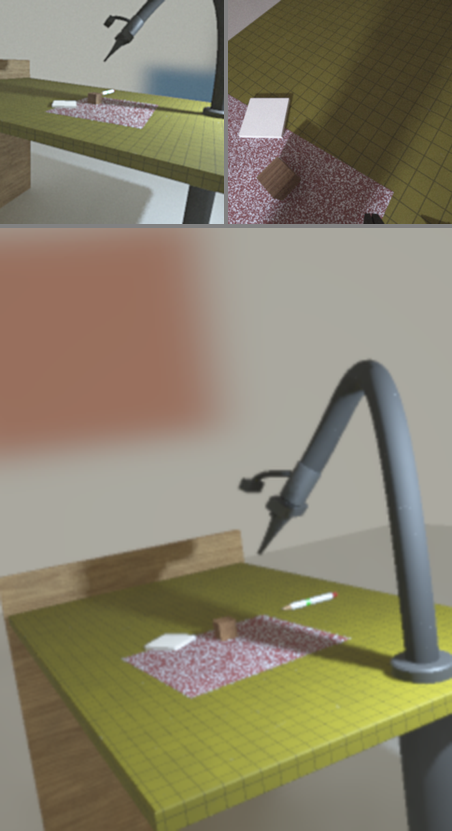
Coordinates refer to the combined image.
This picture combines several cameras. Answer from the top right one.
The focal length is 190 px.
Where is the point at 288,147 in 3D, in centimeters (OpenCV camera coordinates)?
(-7.7, 5.4, 28.1)

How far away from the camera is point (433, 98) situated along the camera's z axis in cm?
30.7

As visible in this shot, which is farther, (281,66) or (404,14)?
(404,14)

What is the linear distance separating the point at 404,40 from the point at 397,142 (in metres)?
0.212

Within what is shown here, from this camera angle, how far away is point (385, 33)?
1.272 feet

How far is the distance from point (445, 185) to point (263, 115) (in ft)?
0.908

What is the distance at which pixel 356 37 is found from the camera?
1.271 ft

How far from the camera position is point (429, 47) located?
1.183 feet

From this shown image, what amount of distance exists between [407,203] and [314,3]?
459 millimetres

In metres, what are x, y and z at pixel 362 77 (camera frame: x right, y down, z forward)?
(0.039, -0.061, 0.337)

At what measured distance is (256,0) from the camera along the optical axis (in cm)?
186.8

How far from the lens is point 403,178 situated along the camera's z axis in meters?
0.251

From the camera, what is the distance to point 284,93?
332 mm

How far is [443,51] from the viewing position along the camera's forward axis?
35.3cm

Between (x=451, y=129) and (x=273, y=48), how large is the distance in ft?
1.162

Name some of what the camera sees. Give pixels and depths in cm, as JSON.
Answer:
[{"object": "block", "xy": [279, 179], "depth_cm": 22.5}, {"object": "tile", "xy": [265, 117], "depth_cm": 30.1}]
